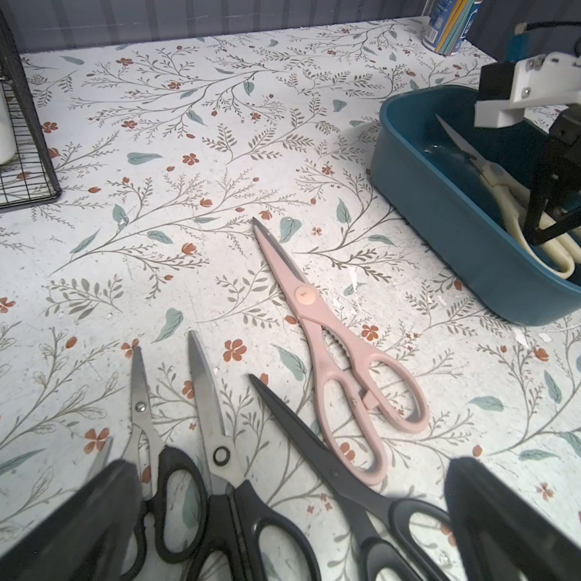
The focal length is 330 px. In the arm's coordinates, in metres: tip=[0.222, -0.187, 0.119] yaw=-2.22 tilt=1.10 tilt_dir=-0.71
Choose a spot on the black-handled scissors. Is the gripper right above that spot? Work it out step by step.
Black-handled scissors: at (226, 483)
Where the gripper would land: (266, 505)
Error right in the image ≈ -0.023 m
Error up in the image ≈ 0.010 m
Image right, in the arm's axes = (cos(yaw), sin(yaw)) = (cos(-2.22), sin(-2.22)) = (-0.605, -0.797)
Image up, in the arm's axes = (-sin(yaw), cos(yaw)) = (0.797, -0.605)
Move = error right × image right + error up × image up = -0.023 × (-0.605, -0.797) + 0.010 × (0.797, -0.605) = (0.022, 0.012) m
Goal = tip + move = (0.222, -0.187) + (0.022, 0.012) = (0.244, -0.175) m
Length of the move = √(0.022² + 0.012²) = 0.025 m
Lined up (within 0.02 m)? 0.025 ≥ 0.02, so no
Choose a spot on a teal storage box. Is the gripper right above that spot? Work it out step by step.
Teal storage box: at (427, 201)
Where the gripper would land: (266, 505)
Error right in the image ≈ 0.127 m
Error up in the image ≈ 0.205 m
Image right, in the arm's axes = (cos(yaw), sin(yaw)) = (cos(-2.22), sin(-2.22)) = (-0.605, -0.797)
Image up, in the arm's axes = (-sin(yaw), cos(yaw)) = (0.797, -0.605)
Move = error right × image right + error up × image up = 0.127 × (-0.605, -0.797) + 0.205 × (0.797, -0.605) = (0.087, -0.225) m
Goal = tip + move = (0.222, -0.187) + (0.087, -0.225) = (0.309, -0.412) m
Length of the move = √(0.087² + (-0.225)²) = 0.241 m
Lined up (within 0.02 m)? 0.241 ≥ 0.02, so no
